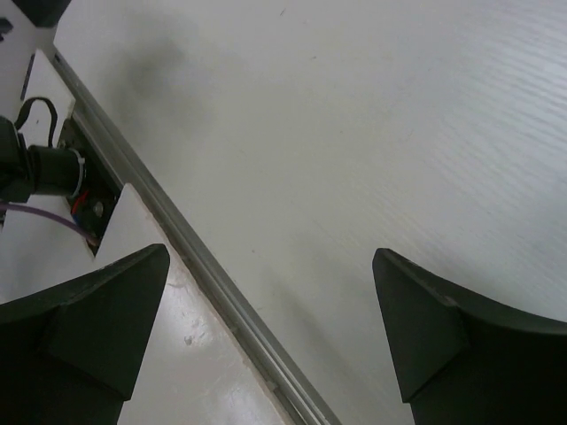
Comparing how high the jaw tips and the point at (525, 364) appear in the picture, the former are higher.
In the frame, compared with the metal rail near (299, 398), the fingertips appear higher.
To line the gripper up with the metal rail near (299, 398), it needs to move 0.018 meters right.
